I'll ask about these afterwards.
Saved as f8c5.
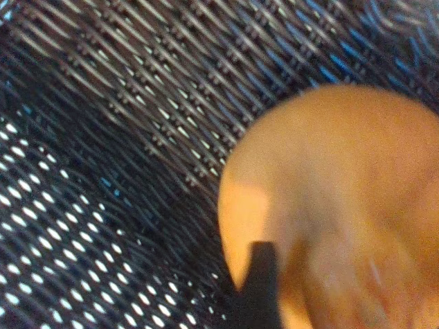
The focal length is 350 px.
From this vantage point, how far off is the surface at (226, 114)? 170 millimetres.
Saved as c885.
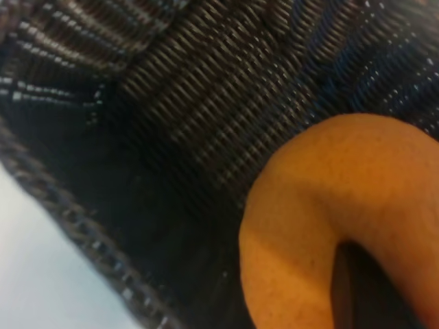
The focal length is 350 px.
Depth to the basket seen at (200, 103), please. 290 millimetres.
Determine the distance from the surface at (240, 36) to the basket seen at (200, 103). 63 millimetres.
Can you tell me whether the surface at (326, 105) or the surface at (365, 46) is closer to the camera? The surface at (365, 46).
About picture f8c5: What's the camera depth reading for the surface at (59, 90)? 174 millimetres.
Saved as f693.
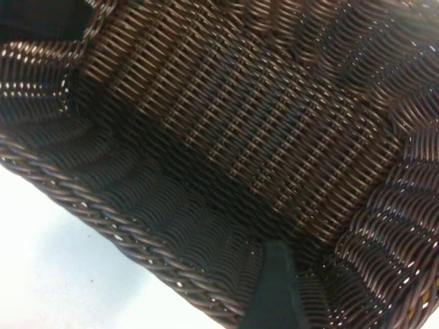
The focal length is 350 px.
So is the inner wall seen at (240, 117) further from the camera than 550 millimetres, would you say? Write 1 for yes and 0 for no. 0
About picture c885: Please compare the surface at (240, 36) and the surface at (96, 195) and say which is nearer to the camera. The surface at (96, 195).
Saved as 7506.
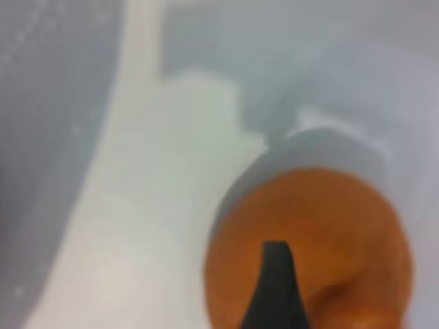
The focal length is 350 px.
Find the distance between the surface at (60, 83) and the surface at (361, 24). 157 millimetres.
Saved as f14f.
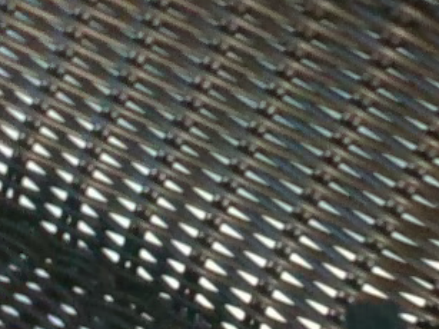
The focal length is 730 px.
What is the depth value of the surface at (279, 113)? 304 millimetres.
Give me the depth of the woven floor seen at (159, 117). 309 millimetres.
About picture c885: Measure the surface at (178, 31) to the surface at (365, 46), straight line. 143 millimetres.
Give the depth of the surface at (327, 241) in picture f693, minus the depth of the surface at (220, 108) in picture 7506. 119 millimetres.
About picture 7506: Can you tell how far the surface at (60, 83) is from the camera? 169 millimetres.
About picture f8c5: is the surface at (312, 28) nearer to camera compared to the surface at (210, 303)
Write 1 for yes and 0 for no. 1
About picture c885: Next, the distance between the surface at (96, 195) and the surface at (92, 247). 34 millimetres.
